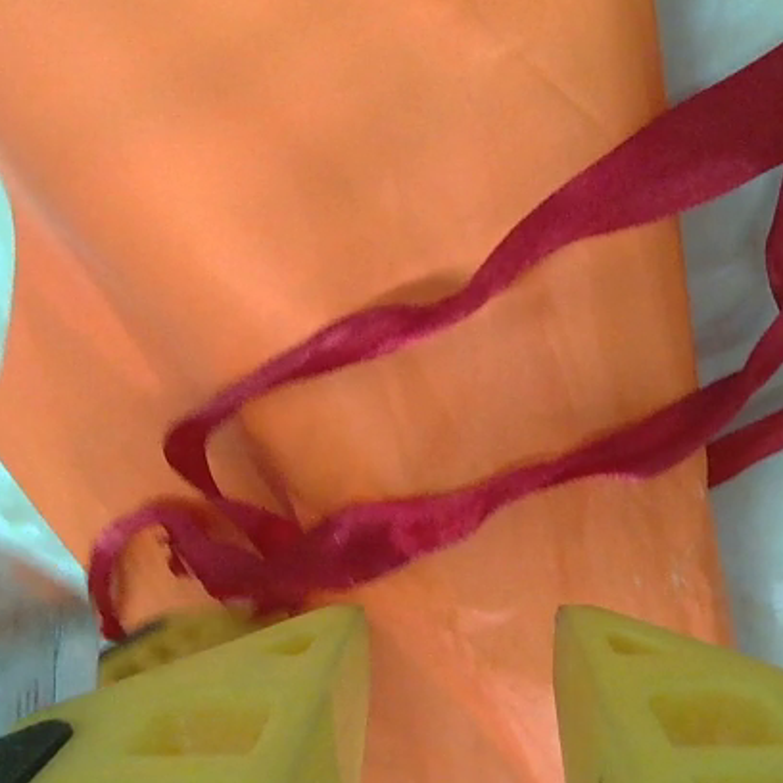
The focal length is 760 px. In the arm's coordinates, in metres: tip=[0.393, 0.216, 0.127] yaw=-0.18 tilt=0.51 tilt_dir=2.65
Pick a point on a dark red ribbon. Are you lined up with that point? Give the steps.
Dark red ribbon: pixel (476, 507)
Spot straight below the gripper: (634, 426)
Error right in the picture ≈ -0.032 m
Error up in the picture ≈ -0.023 m
Picture right, in the arm's axes = (cos(yaw), sin(yaw)) = (cos(-0.18), sin(-0.18)) = (0.984, -0.179)
Picture up, in the arm's axes = (-sin(yaw), cos(yaw)) = (0.179, 0.984)
Move = error right * picture right + error up * picture up = -0.032 * (0.984, -0.179) + (-0.023) * (0.179, 0.984) = (-0.036, -0.017) m
Target = tip + move = (0.393, 0.216) + (-0.036, -0.017) = (0.357, 0.199) m
Distance to move = sqrt((-0.036)^2 + (-0.017)^2) = 0.040 m
Lined up (within 0.02 m)? 0.040 >= 0.02, so no
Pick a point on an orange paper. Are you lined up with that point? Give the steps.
Orange paper: pixel (325, 141)
Spot straight below the gripper: (634, 426)
Error right in the picture ≈ -0.065 m
Error up in the picture ≈ 0.058 m
Picture right, in the arm's axes = (cos(yaw), sin(yaw)) = (cos(-0.18), sin(-0.18)) = (0.984, -0.179)
Picture up, in the arm's axes = (-sin(yaw), cos(yaw)) = (0.179, 0.984)
Move = error right * picture right + error up * picture up = -0.065 * (0.984, -0.179) + 0.058 * (0.179, 0.984) = (-0.054, 0.069) m
Target = tip + move = (0.393, 0.216) + (-0.054, 0.069) = (0.339, 0.285) m
Distance to move = sqrt((-0.054)^2 + 0.069^2) = 0.088 m
Lined up (within 0.02 m)? 0.088 >= 0.02, so no
